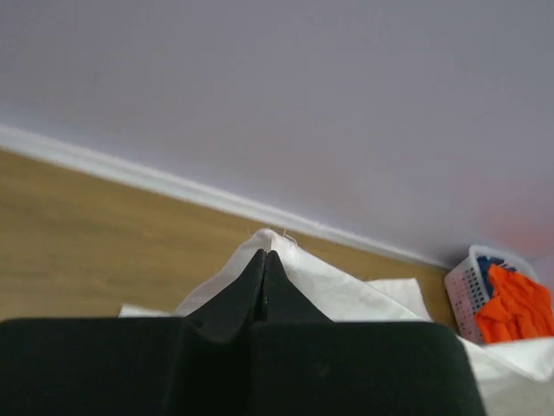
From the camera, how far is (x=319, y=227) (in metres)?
0.659

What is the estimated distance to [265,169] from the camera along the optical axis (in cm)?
53.6

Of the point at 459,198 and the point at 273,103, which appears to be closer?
the point at 273,103

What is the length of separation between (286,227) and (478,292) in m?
0.411

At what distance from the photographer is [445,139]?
0.487 metres

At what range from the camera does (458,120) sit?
0.457m

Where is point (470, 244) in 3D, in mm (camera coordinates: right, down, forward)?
(424, 79, 757)

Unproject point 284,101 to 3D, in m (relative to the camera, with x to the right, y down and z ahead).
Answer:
(0.009, -0.129, 0.430)

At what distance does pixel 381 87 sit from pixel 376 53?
0.154 feet

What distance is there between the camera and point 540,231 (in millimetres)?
717

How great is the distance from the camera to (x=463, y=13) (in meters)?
0.341

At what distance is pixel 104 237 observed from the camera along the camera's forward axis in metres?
0.445

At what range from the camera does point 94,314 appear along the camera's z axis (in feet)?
1.305

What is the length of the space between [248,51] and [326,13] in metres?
0.088

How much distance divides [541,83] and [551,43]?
0.177ft

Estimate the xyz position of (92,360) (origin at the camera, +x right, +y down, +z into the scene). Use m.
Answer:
(-0.017, 0.014, 0.031)

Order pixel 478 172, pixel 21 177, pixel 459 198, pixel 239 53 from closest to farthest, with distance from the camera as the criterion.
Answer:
1. pixel 239 53
2. pixel 21 177
3. pixel 478 172
4. pixel 459 198

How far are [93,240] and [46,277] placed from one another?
6.6 centimetres

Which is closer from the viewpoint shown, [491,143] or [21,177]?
[21,177]

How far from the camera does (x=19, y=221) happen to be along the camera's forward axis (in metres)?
0.404

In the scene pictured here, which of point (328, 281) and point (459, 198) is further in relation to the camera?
point (459, 198)

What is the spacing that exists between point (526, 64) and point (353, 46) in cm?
20.0

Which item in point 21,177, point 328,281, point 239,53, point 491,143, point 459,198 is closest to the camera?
point 328,281
